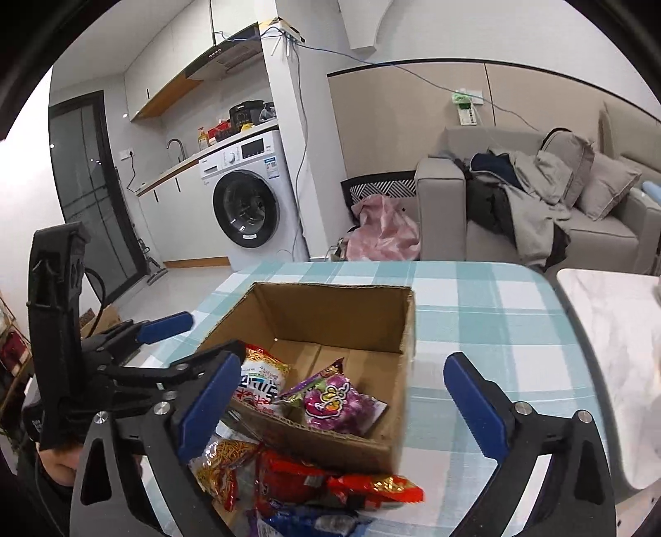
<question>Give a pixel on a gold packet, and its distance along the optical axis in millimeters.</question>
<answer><223, 459>, 169 mm</answer>
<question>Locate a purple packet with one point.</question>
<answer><335, 405></answer>
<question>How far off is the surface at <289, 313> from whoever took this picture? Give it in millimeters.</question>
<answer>307</answer>
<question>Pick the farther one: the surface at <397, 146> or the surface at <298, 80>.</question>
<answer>surface at <397, 146></answer>
